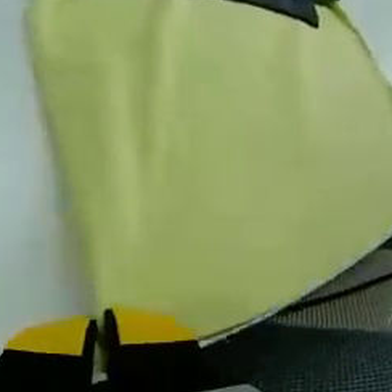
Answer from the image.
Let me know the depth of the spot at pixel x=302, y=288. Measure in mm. In this image, the depth of the spot at pixel x=302, y=288 is roughly 210 mm.
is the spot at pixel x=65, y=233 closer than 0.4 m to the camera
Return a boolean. true
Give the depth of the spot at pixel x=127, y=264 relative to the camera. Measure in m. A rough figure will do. The range from the camera to the spot at pixel x=127, y=264 is 0.16 m.
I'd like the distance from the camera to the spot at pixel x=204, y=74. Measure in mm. The distance from the camera to the spot at pixel x=204, y=74 is 216 mm.
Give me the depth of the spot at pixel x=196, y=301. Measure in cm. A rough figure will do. In this image, the depth of the spot at pixel x=196, y=301 is roughly 18 cm.
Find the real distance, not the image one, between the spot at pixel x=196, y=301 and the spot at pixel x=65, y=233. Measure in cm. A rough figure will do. From the spot at pixel x=196, y=301 to the spot at pixel x=65, y=233 it is 8 cm.
